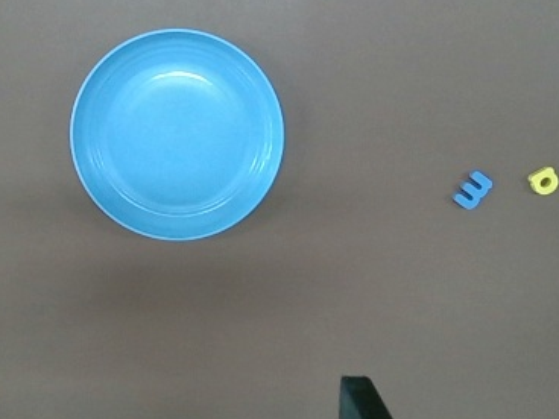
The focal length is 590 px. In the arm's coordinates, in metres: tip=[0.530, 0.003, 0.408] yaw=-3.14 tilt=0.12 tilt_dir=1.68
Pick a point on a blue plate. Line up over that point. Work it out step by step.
Blue plate: at (178, 129)
Spot straight below the gripper: (188, 145)
Error right in the picture ≈ -0.009 m
Error up in the picture ≈ 0.015 m
Picture right, in the arm's axes = (cos(yaw), sin(yaw)) = (cos(-3.14), sin(-3.14)) = (-1.000, -0.002)
Picture up, in the arm's axes = (-sin(yaw), cos(yaw)) = (0.002, -1.000)
Move = error right × picture right + error up × picture up = -0.009 × (-1.000, -0.002) + 0.015 × (0.002, -1.000) = (0.009, -0.015) m
Goal = tip + move = (0.530, 0.003) + (0.009, -0.015) = (0.539, -0.012) m
Length of the move = √(0.009² + (-0.015)²) = 0.017 m
Lined up before moving (within 0.02 m)? 0.017 < 0.02, so yes
